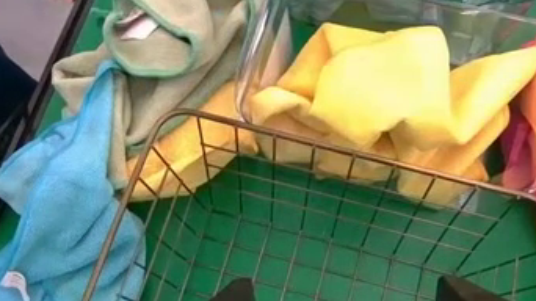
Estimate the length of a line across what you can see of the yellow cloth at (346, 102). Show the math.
Actual size ~ 20.1 cm
Edges: (250, 99), (506, 107)
Apparent size = sqrt((506 - 250)**2 + (107 - 99)**2) = 256 px
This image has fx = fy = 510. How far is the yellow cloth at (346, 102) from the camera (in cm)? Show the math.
Depth = focal length * actual size / apparent size = 510 * 20.1 / 256 = 40.0 cm
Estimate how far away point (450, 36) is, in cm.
45.0
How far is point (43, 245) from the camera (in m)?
0.395
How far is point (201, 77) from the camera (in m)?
0.455
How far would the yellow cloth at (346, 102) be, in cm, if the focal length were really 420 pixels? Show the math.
Depth = focal length * actual size / apparent size = 420 * 20.1 / 256 = 33.0 cm
